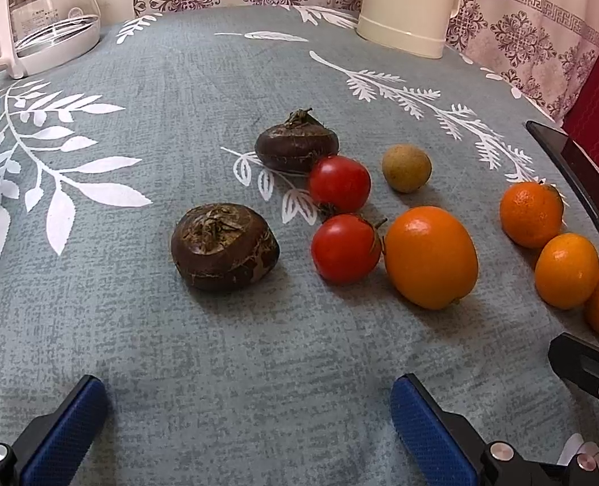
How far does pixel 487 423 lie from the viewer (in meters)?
0.101

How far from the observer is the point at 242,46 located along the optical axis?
0.324 m

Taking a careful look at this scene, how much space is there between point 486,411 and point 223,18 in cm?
52.5

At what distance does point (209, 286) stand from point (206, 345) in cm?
2.2

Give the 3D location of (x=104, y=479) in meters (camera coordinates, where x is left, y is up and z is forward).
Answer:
(0.058, -0.073, 0.077)

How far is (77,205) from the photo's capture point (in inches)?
6.17

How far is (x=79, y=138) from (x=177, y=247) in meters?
0.150

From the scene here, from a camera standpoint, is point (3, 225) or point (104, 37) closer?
point (3, 225)

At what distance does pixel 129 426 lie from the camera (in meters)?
0.090

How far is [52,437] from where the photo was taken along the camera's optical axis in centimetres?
6.1

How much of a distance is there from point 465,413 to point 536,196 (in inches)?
4.74

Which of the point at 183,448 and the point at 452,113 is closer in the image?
the point at 183,448

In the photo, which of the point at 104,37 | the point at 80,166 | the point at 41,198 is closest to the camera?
the point at 41,198

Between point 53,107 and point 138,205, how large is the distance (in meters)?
0.184

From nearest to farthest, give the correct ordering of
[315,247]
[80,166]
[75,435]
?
[75,435] < [315,247] < [80,166]

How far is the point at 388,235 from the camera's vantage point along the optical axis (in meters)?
0.135

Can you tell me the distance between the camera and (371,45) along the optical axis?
381 millimetres

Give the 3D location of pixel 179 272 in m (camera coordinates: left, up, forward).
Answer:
(0.045, -0.011, 0.127)

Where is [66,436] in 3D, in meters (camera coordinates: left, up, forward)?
(0.060, -0.050, 0.066)

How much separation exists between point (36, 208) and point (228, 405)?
0.153 metres

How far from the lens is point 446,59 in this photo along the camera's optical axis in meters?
0.398

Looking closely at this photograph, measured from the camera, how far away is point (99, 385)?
0.092 meters
